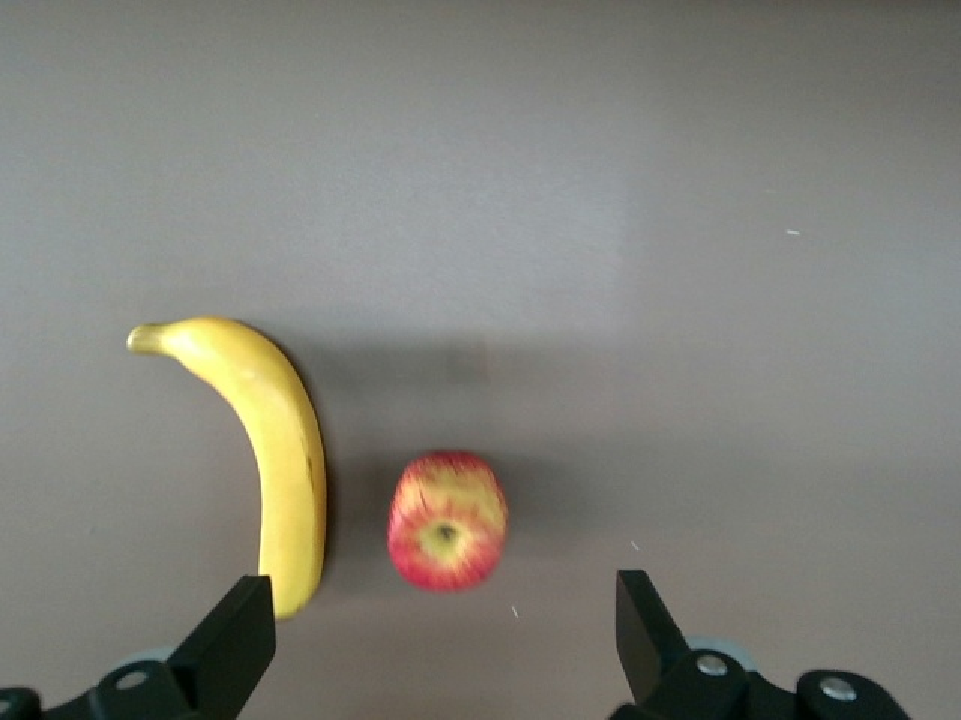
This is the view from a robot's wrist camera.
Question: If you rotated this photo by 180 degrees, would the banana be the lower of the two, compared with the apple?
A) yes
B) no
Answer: A

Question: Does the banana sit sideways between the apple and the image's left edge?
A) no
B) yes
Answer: B

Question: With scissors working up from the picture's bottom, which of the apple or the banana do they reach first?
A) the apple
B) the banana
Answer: A

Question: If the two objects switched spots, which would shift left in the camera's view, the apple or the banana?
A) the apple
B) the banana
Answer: A

